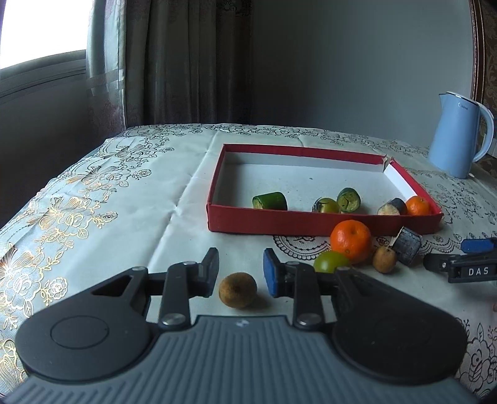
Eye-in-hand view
To grasp the small brown fruit, the gripper must open about 2.8cm.
From the lens, the small brown fruit is about 15.1cm away.
